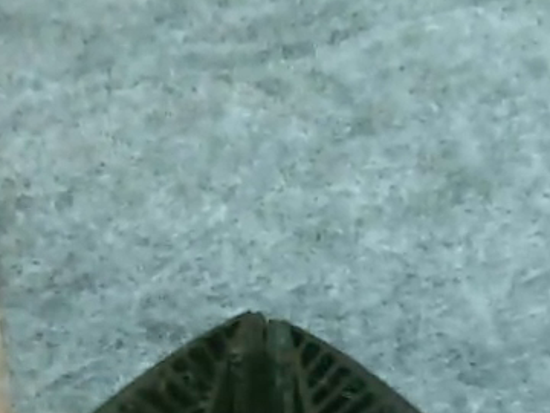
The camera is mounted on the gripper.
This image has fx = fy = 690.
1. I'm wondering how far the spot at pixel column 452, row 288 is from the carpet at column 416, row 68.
0.049 meters
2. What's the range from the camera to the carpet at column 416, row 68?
0.150 meters
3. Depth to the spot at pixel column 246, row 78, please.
0.153 meters
